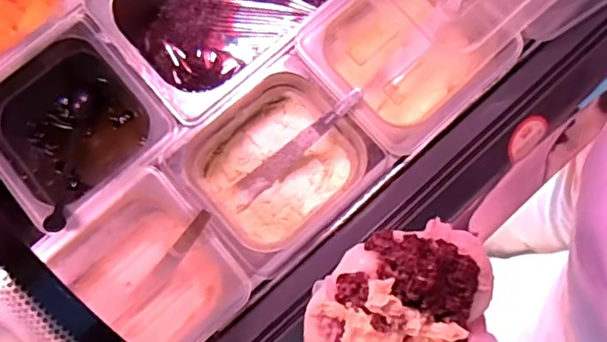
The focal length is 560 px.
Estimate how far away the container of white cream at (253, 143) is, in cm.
56.7
